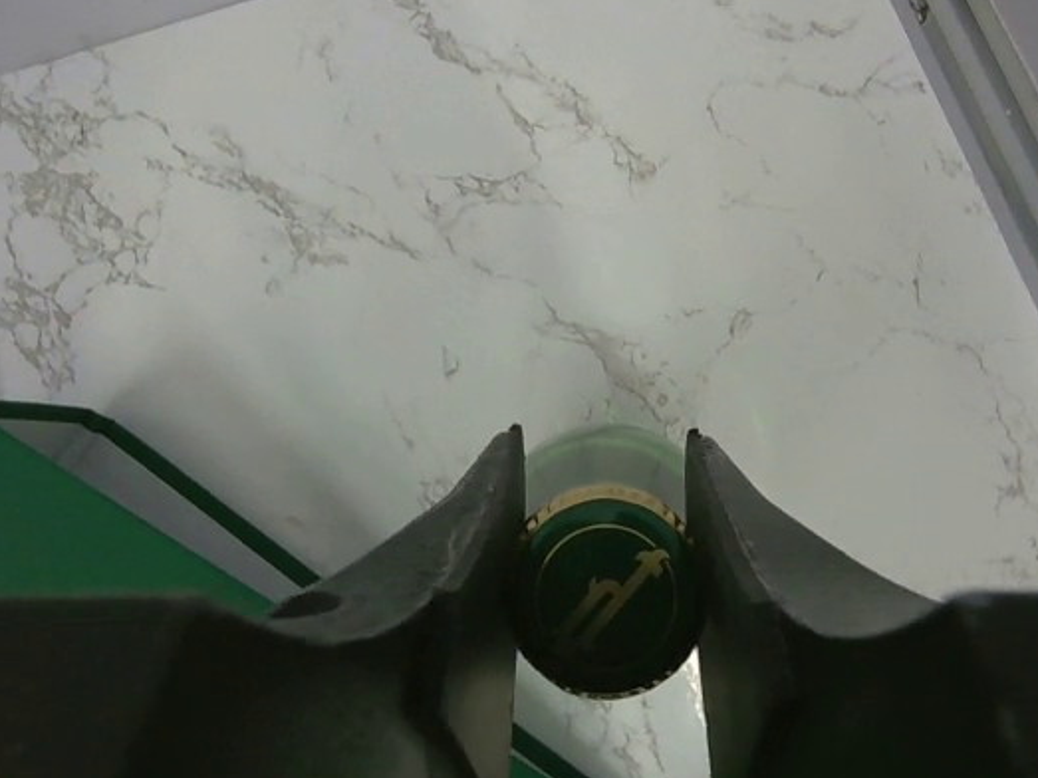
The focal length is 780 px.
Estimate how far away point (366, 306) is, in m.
0.298
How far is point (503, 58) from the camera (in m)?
0.321
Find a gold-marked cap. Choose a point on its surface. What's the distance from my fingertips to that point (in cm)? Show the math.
Where the fingertips would meet: pixel (609, 455), depth ≈ 14.9 cm
Gold-marked cap: pixel (608, 614), depth ≈ 10.0 cm
Forward = object depth − fingertip depth = 10.0 − 14.9 = -4.9 cm
Right of the fingertips ≈ 0.0 cm
Down from the fingertips ≈ 1.4 cm
Straight-line distance = √(forward² + right² + down²) = √((-4.9)² + 0.0² + 1.4²) = 5.1 cm
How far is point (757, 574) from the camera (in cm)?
8.3
